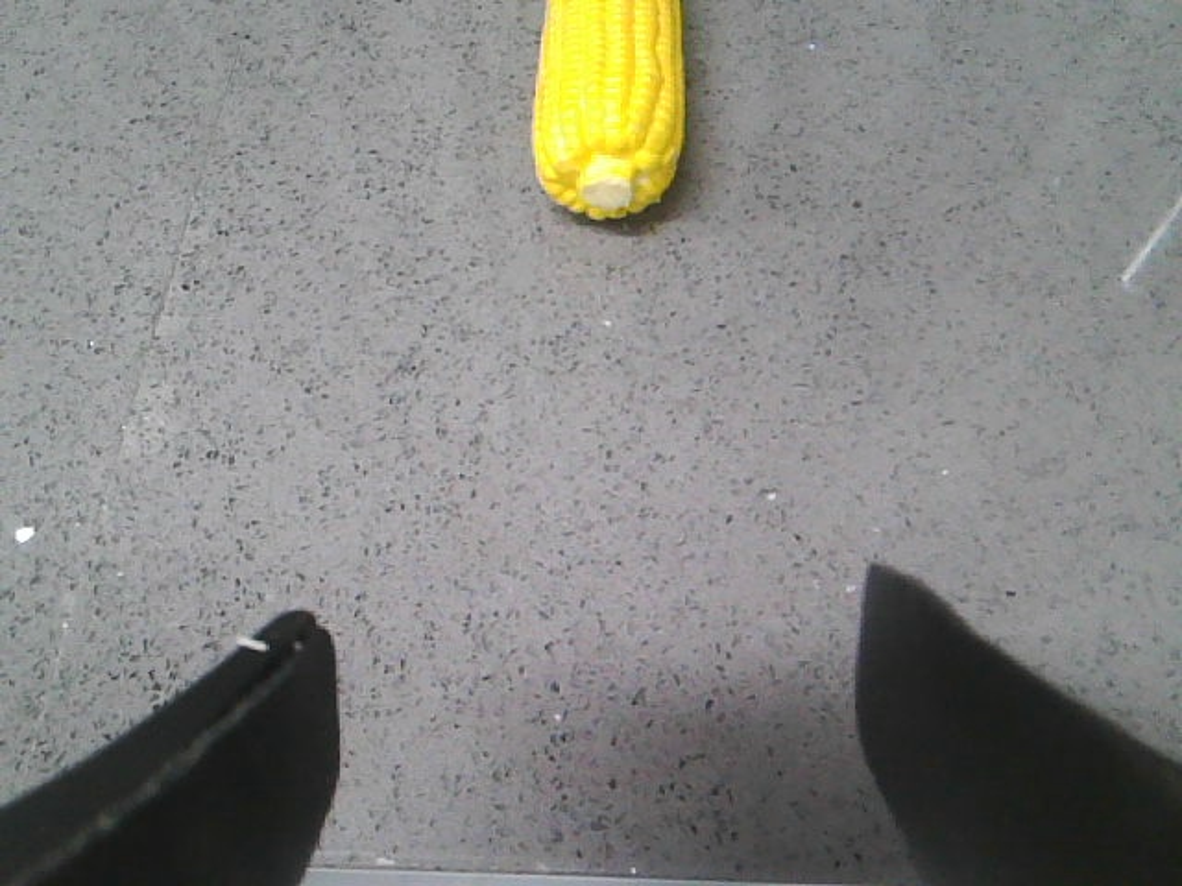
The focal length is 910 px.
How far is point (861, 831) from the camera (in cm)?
23.0
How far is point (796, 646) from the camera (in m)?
0.252
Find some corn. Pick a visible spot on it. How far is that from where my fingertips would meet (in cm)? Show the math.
Where the fingertips would meet: at (608, 671), depth ≈ 11.7 cm
Corn: at (610, 100), depth ≈ 29.0 cm
Forward = object depth - fingertip depth = 29.0 - 11.7 = 17.3 cm
Right of the fingertips ≈ 0.5 cm
Down from the fingertips ≈ -13.4 cm
Distance = √(forward² + right² + down²) = √(17.3² + 0.5² + (-13.4)²) = 21.9 cm
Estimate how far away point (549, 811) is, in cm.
23.2
